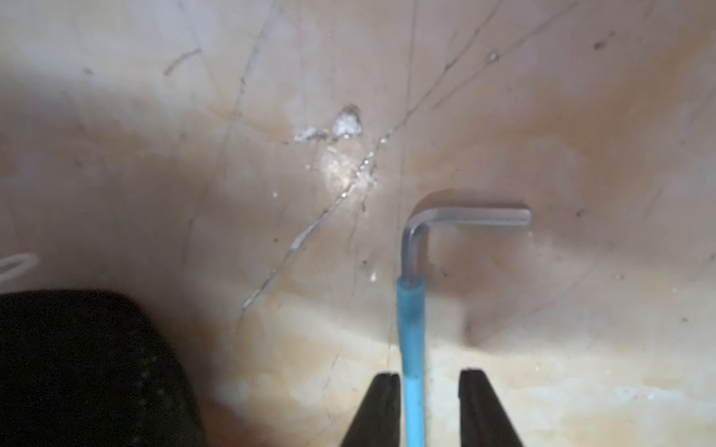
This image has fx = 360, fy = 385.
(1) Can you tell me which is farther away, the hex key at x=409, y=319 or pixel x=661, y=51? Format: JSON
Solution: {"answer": "hex key at x=409, y=319"}
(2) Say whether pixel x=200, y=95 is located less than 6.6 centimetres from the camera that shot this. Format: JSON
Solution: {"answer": false}
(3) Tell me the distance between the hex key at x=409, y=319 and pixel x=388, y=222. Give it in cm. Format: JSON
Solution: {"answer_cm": 2.6}
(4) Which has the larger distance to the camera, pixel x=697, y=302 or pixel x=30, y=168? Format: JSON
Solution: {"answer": "pixel x=30, y=168"}
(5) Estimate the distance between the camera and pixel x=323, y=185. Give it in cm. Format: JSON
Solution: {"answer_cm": 8.8}
